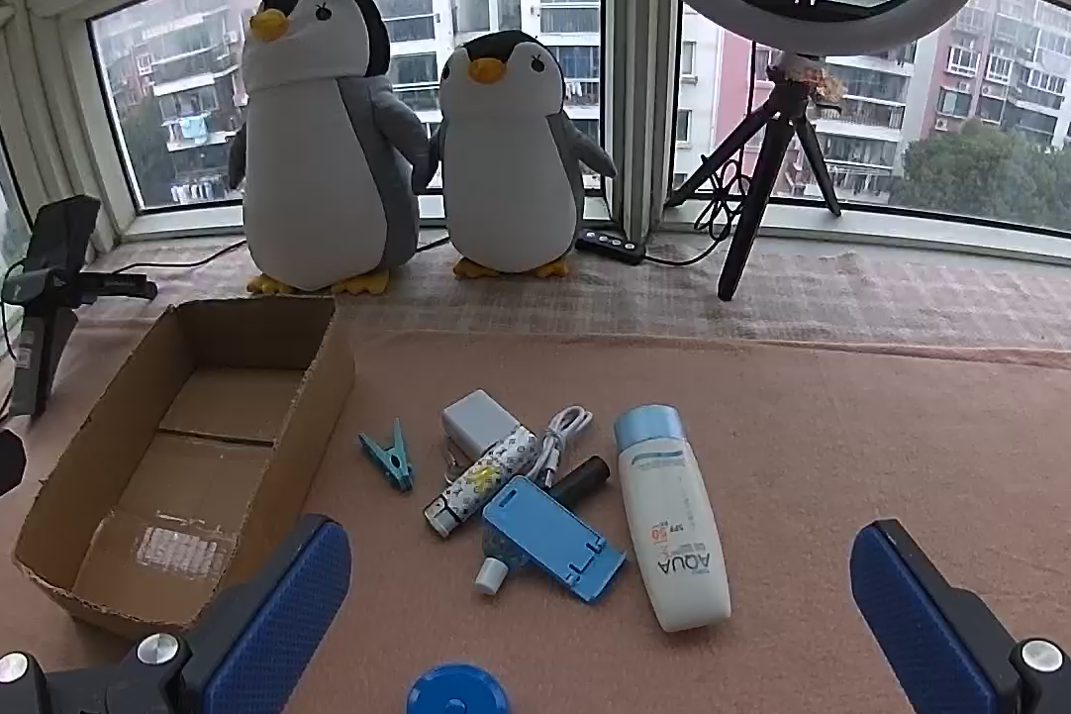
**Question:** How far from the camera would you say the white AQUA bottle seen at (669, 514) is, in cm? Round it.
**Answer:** Approximately 32 centimetres

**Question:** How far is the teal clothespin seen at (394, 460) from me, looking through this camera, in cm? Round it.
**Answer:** Approximately 37 centimetres

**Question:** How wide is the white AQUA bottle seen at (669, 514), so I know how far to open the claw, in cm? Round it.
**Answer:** Approximately 5 centimetres

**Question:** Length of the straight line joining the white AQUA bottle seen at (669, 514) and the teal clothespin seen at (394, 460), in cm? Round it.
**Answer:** Approximately 18 centimetres

